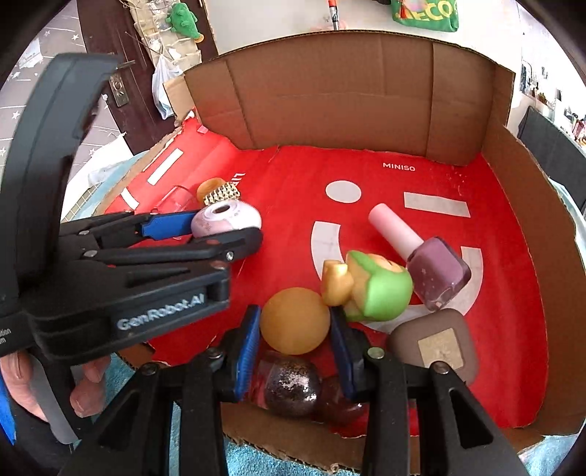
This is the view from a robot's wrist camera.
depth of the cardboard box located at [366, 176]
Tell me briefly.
Around 201 millimeters.
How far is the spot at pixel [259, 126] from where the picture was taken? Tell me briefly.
That's 239 millimeters.
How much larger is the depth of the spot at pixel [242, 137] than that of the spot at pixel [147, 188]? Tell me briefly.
It's 58 millimeters farther away.
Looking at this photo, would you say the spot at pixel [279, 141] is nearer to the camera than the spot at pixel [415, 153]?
nope
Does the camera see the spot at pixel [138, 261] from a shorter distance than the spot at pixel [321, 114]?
yep
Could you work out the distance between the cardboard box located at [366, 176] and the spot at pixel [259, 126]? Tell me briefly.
143 millimeters
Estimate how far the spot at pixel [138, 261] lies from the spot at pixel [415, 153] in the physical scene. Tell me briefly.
Approximately 262 millimeters.
